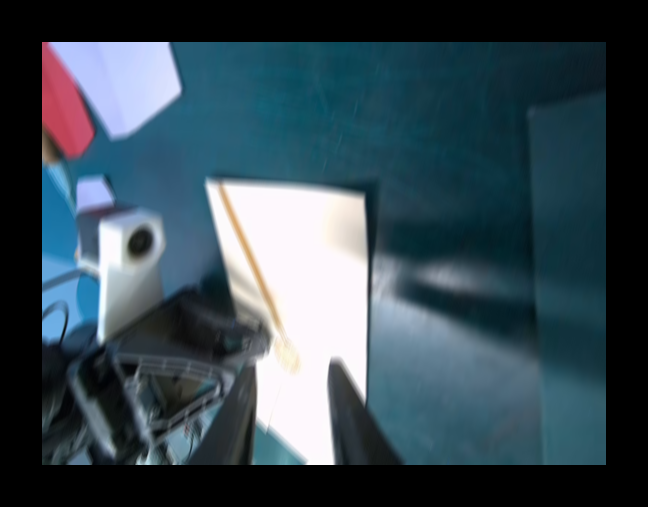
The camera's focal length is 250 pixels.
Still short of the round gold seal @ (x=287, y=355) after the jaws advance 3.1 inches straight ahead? no
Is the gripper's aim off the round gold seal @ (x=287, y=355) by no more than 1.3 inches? no
